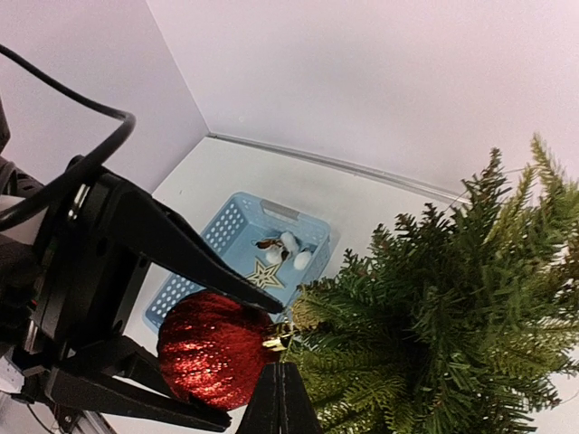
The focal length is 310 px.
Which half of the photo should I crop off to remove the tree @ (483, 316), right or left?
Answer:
right
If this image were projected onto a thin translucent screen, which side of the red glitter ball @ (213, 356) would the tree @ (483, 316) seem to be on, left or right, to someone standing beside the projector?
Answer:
right
